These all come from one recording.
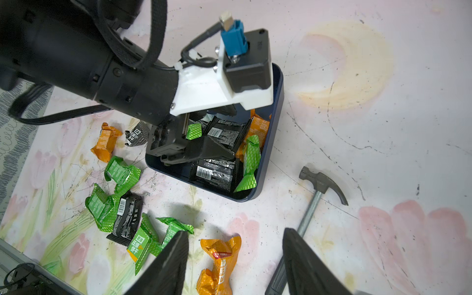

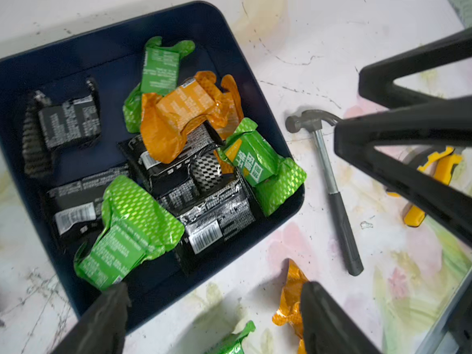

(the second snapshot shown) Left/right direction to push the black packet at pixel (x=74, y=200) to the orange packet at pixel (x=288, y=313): right.
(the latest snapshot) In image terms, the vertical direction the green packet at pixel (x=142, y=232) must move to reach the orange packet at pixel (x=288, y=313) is down.
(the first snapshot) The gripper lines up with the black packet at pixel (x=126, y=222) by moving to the left.
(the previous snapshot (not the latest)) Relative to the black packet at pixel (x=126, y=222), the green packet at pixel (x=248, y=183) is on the right in the image.
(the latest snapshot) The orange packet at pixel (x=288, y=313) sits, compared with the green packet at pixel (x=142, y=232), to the right in the photo.
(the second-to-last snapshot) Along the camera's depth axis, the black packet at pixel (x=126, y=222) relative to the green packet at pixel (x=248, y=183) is farther.
